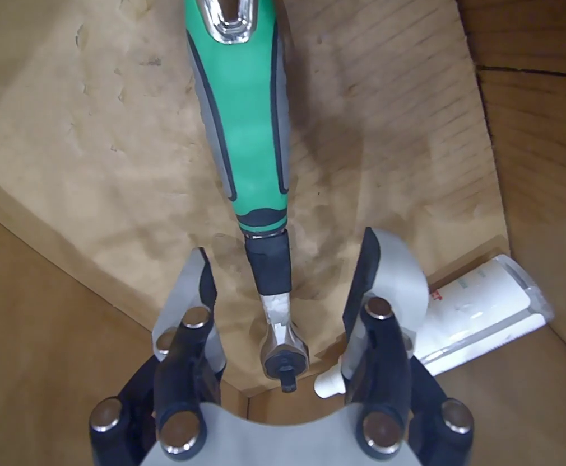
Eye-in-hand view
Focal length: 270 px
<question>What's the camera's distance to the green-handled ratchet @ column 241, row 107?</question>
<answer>The depth is 78 mm.</answer>
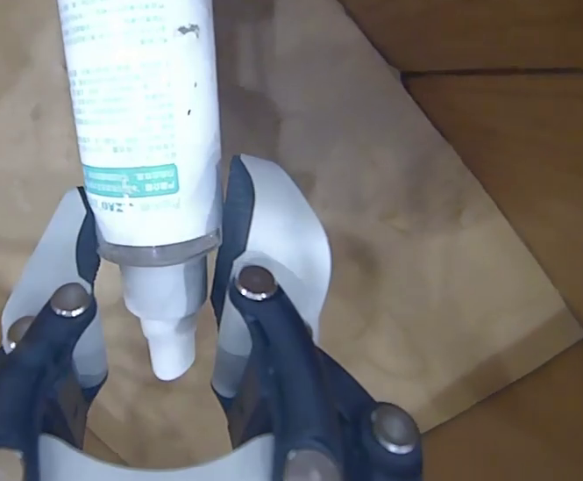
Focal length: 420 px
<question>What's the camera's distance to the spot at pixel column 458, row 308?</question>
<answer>The depth is 212 mm.</answer>
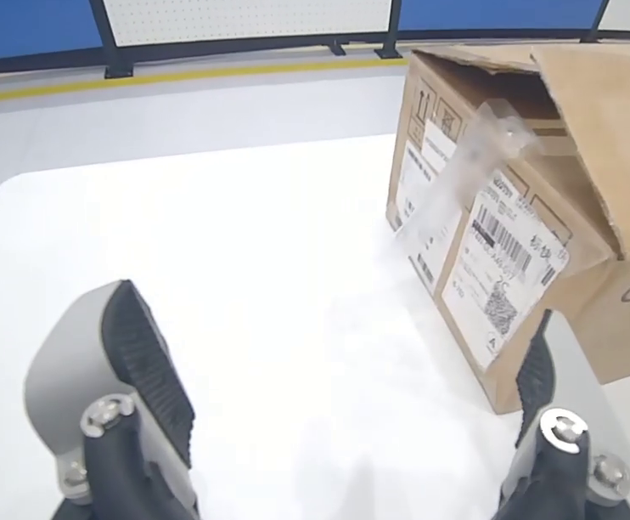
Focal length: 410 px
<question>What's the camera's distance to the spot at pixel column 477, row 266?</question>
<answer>The depth is 271 mm.</answer>
